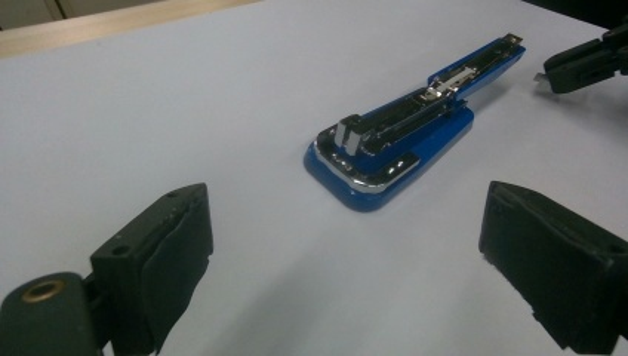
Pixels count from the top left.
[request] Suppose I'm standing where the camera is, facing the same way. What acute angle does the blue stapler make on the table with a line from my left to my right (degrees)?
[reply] 41°
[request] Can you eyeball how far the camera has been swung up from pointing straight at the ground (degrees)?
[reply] 42°
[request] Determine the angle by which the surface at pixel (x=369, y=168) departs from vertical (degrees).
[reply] 80°
